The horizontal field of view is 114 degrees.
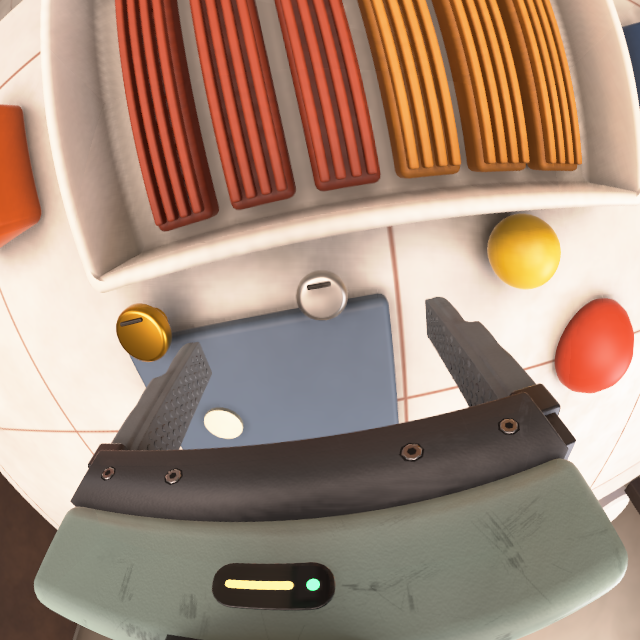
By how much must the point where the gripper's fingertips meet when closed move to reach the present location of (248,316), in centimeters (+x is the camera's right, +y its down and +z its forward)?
(-5.2, -1.2, 9.2)

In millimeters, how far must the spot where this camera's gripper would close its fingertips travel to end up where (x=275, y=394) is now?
120

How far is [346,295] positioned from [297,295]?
0.03 m

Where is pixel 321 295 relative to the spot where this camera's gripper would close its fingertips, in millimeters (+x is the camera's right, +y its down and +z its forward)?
(5, -24, 40)

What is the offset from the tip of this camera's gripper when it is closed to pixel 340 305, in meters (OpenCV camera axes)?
(0.016, -0.018, 0.043)

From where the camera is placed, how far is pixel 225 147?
0.16 meters

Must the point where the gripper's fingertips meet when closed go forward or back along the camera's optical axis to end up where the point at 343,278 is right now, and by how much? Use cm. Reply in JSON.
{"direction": "forward", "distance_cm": 8.0}

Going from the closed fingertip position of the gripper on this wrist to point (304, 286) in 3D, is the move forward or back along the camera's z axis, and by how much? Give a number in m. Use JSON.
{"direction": "forward", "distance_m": 0.038}

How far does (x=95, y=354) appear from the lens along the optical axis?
260 millimetres

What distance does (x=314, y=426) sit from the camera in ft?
0.89

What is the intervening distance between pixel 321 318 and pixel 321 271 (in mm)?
29

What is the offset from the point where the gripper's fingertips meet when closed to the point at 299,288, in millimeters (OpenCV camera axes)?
(-9, -28, 40)

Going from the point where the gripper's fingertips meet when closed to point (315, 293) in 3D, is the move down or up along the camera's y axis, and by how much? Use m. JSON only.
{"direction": "up", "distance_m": 0.025}

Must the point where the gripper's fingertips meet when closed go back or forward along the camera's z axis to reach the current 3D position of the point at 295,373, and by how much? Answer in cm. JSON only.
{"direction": "forward", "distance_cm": 9.4}

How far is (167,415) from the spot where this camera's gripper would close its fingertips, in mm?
75

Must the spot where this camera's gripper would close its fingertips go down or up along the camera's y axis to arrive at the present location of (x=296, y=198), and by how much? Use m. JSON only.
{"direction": "up", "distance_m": 0.088}

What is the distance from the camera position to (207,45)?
12.8 centimetres

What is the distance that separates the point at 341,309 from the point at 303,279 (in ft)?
0.10

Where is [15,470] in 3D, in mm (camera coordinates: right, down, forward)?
(-617, 305, 385)

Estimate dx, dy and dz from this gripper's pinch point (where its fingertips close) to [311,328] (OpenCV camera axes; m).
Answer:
(-0.002, -0.003, 0.077)
